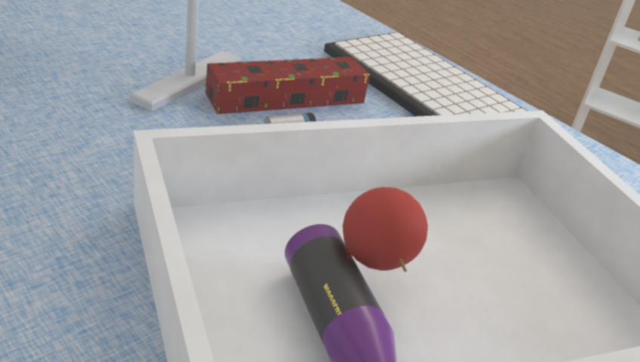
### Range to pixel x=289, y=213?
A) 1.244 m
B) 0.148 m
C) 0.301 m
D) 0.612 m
D) 0.612 m

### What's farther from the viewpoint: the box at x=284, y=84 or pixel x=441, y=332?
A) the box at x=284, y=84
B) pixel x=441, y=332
A) the box at x=284, y=84

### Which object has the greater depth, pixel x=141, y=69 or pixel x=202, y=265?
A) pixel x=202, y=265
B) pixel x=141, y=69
B) pixel x=141, y=69

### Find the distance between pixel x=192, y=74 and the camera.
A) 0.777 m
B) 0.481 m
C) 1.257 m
A) 0.777 m

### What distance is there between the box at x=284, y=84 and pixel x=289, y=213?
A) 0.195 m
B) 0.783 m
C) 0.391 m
A) 0.195 m

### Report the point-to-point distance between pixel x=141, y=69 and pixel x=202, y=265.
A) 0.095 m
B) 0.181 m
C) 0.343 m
C) 0.343 m

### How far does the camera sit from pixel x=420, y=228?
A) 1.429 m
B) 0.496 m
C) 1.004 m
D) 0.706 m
B) 0.496 m

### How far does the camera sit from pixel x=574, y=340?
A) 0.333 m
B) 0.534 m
B) 0.534 m

